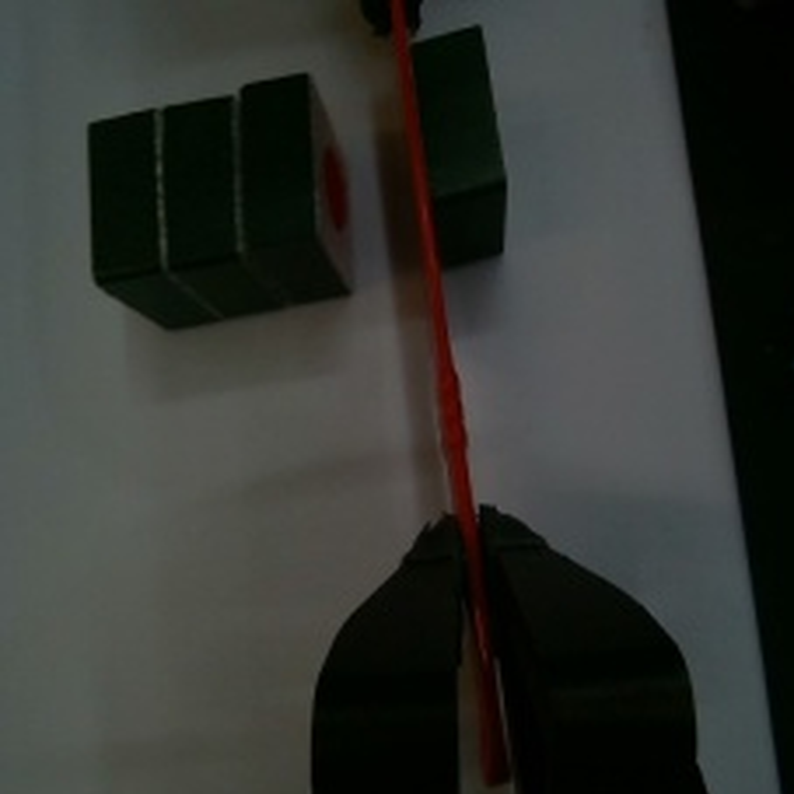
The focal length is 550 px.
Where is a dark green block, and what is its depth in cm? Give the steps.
Pixel: (466, 180)
Edge pixels: (429, 151), (498, 142)
Size in pixels = √((498 − 429)² + (151 − 142)²) = 70 px
Physical size ≈ 1.6 cm
Depth = focal length × physical size ÷ size in pixels = 550 × 1.6 ÷ 70 = 12.6 cm
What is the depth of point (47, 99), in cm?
16.7
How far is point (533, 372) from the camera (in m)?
0.149
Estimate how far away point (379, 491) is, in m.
0.150
